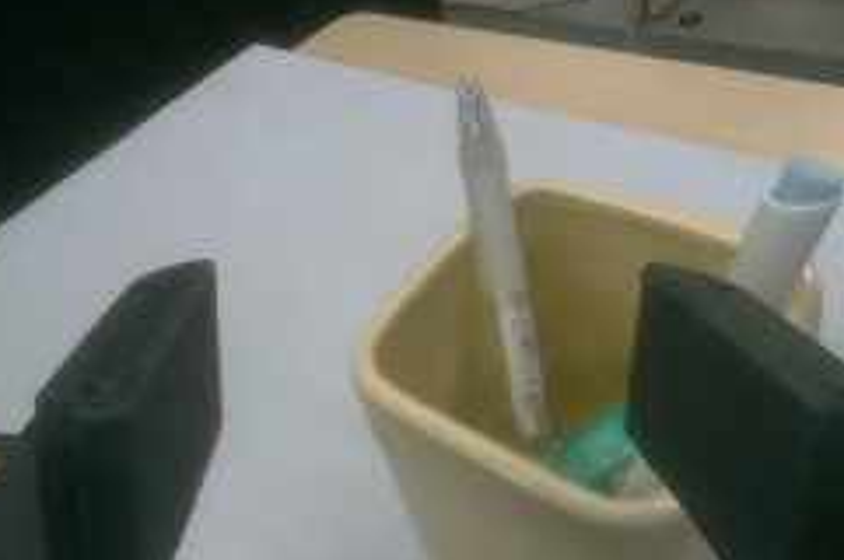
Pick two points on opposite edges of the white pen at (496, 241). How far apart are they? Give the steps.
Physical size ≈ 9.3 cm
Edge pixels: (467, 78), (533, 439)
Size in pixels = √((533 - 467)² + (439 - 78)²) = 367 px
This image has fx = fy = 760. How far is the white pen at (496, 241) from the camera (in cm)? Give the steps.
Depth = focal length · physical size / size in pixels = 760 · 9.3 / 367 = 19.3 cm
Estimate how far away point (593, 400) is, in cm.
23.6
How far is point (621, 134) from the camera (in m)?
0.39
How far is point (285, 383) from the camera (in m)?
0.33
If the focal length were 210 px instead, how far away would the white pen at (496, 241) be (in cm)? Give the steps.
Depth = focal length · physical size / size in pixels = 210 · 9.3 / 367 = 5.3 cm
